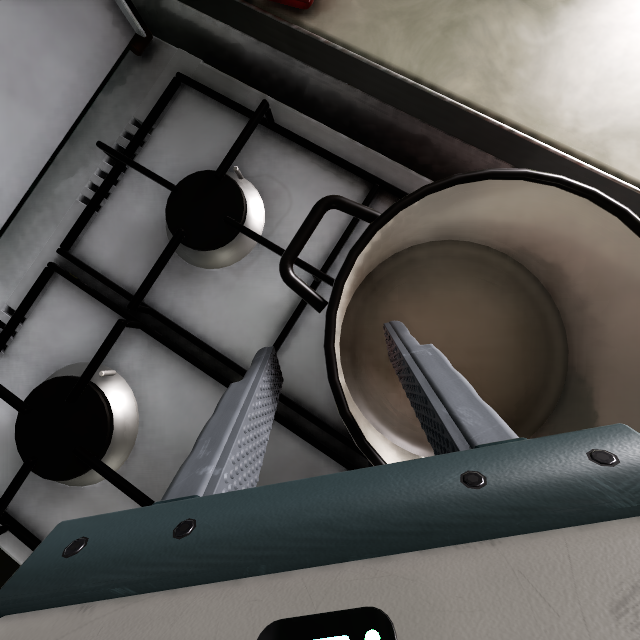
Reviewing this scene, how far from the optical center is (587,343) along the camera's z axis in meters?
0.222

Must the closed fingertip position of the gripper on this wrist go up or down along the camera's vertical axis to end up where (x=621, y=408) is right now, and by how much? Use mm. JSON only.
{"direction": "down", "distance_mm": 28}

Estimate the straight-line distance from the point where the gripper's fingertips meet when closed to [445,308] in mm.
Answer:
108

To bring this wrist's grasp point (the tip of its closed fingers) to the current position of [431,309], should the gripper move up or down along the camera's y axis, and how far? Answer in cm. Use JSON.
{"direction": "up", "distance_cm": 2.8}

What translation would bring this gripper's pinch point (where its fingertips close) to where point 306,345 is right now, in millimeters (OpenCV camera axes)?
(-20, 3, 99)

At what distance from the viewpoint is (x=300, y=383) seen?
0.303m

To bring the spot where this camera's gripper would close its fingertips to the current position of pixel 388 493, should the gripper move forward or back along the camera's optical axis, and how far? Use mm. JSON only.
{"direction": "back", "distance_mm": 141}

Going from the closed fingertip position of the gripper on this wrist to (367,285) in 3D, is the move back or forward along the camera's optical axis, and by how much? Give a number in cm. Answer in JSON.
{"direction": "forward", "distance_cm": 5.7}

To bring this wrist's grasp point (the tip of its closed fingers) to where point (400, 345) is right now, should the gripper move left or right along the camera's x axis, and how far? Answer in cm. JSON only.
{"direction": "right", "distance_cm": 3.2}

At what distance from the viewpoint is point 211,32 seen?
0.377 m

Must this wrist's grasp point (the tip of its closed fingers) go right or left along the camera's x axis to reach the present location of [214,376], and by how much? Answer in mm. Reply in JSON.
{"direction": "left", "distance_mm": 102}

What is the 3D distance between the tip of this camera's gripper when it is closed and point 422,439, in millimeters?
107

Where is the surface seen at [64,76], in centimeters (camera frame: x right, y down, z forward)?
(-23.1, -22.0, 30.5)

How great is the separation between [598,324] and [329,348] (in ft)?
0.576

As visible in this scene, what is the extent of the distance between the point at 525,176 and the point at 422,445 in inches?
7.26

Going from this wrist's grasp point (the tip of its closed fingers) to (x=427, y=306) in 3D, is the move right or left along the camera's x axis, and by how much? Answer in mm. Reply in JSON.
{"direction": "right", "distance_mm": 76}

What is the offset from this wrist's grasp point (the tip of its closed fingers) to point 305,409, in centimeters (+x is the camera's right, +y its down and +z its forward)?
(-2.0, 5.9, 8.9)

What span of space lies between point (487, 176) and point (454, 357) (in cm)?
13.4

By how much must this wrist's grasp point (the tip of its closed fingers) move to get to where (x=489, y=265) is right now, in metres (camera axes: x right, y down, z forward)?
(0.124, -0.062, 0.054)

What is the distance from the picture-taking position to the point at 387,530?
0.192 feet
